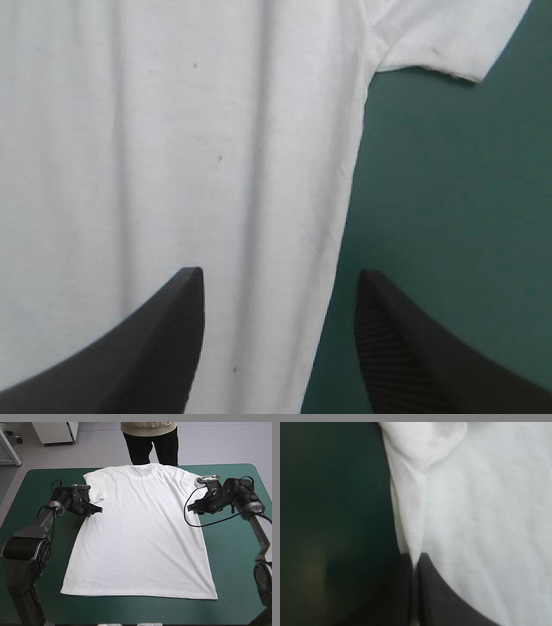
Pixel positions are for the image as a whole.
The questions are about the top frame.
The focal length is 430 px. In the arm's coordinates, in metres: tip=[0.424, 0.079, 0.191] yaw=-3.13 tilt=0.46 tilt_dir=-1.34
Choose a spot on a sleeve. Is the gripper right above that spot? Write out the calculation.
Sleeve: at (440, 44)
Spot straight below the gripper: (297, 264)
Error right in the image ≈ 0.075 m
Error up in the image ≈ 0.120 m
Image right, in the arm's axes = (cos(yaw), sin(yaw)) = (cos(-3.13), sin(-3.13)) = (-1.000, -0.012)
Image up, in the arm's axes = (-sin(yaw), cos(yaw)) = (0.012, -1.000)
Move = error right · image right + error up · image up = 0.075 · (-1.000, -0.012) + 0.120 · (0.012, -1.000) = (-0.074, -0.121) m
Target = tip + move = (0.424, 0.079) + (-0.074, -0.121) = (0.350, -0.042) m
Length of the move = √((-0.074)² + (-0.121)²) = 0.142 m
Lined up (within 0.02 m)? 0.142 ≥ 0.02, so no
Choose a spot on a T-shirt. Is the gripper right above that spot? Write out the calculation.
T-shirt: at (156, 128)
Spot straight below the gripper: (297, 264)
Error right in the image ≈ -0.080 m
Error up in the image ≈ 0.073 m
Image right, in the arm's axes = (cos(yaw), sin(yaw)) = (cos(-3.13), sin(-3.13)) = (-1.000, -0.012)
Image up, in the arm's axes = (-sin(yaw), cos(yaw)) = (0.012, -1.000)
Move = error right · image right + error up · image up = -0.080 · (-1.000, -0.012) + 0.073 · (0.012, -1.000) = (0.081, -0.072) m
Target = tip + move = (0.424, 0.079) + (0.081, -0.072) = (0.505, 0.007) m
Length of the move = √(0.081² + (-0.072)²) = 0.108 m
Lined up (within 0.02 m)? 0.108 ≥ 0.02, so no
